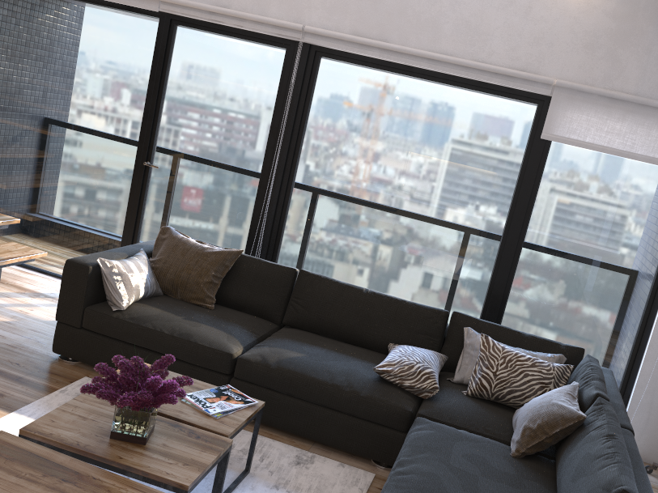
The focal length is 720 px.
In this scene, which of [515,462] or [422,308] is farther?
[422,308]

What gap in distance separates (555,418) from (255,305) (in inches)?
77.5

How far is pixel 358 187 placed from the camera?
15.7ft

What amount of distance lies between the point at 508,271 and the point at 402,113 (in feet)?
4.02

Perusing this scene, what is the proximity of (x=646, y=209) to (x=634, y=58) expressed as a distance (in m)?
0.90

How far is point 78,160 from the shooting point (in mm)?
5319

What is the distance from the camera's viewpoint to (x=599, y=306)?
444cm

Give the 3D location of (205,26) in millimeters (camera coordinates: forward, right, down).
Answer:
(4908, -830, -1488)

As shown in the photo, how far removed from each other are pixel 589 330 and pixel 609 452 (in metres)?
1.92

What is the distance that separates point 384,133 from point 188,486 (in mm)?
2860

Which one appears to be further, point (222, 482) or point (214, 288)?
point (214, 288)

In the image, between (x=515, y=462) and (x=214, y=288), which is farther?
(x=214, y=288)

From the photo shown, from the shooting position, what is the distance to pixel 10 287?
16.5 feet

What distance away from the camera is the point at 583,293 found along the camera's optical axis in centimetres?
446

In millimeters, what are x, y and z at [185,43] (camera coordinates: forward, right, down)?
(4997, -983, -1397)

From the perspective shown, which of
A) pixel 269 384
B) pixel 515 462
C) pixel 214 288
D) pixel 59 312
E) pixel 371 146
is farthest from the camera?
pixel 371 146

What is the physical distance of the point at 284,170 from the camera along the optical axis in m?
4.87

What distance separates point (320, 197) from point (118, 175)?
4.98 ft

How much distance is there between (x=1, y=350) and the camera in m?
4.01

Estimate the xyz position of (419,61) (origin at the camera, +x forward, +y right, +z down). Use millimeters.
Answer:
(4475, 567, -1154)

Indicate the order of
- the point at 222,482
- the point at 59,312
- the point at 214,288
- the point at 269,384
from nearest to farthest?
the point at 222,482, the point at 269,384, the point at 59,312, the point at 214,288

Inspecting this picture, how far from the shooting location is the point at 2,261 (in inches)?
196

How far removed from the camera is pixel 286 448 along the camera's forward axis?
3.58m
